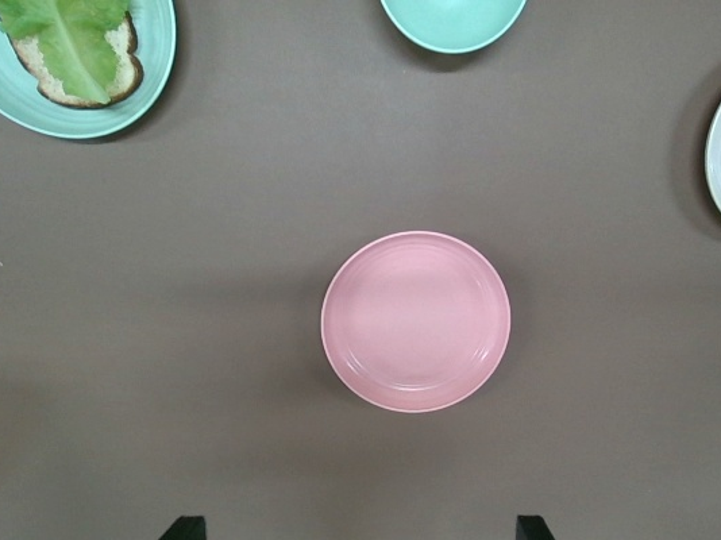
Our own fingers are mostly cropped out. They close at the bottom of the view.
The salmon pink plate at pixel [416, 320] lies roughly 41.1 cm from the fingertips.
